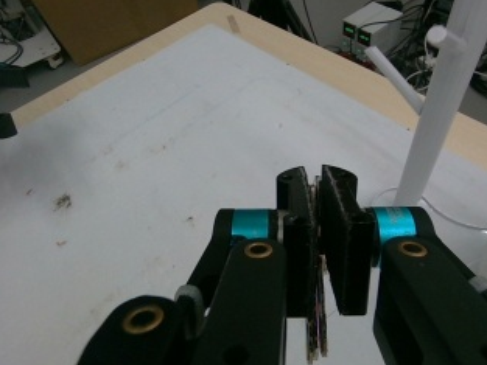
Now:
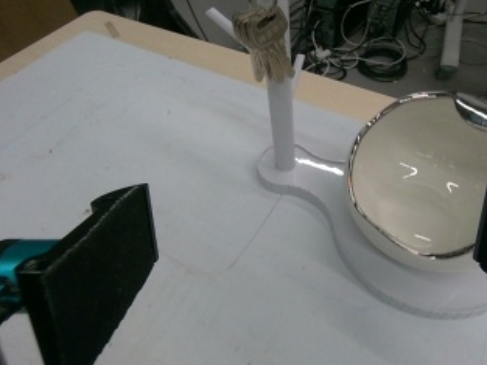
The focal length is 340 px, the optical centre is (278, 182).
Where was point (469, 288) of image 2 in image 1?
out of view
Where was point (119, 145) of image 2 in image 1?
[227, 153]
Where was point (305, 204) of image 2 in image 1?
hidden
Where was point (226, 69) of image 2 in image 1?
[344, 84]
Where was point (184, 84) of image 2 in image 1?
[299, 97]
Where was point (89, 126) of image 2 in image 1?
[202, 127]
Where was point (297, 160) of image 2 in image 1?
hidden
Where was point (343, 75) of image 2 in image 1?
hidden
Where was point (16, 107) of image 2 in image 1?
[140, 96]
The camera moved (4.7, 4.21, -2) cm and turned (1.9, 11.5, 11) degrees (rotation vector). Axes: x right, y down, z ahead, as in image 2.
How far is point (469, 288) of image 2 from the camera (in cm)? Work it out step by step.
In image 1: out of view, so can't triangulate
Depth by eye: about 26.6 cm
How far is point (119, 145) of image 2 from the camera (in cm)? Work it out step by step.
In image 1: (227, 153)
Lens distortion: small
Corrected for the turn = (227, 153) rotated by (-1.9, -11.5, -11) degrees = (151, 181)
Parallax in y = 181 - 145 = 36 px
Pixels from centre = 181 - 182 = -1 px
Depth = (focal length * move down - pixels from centre * move ahead) / parallax = (340 * 4.21 - (-1) * (-2)) / 36 = (1431.4 - 2) / 36 = 1429.4 / 36 = 39.7 cm
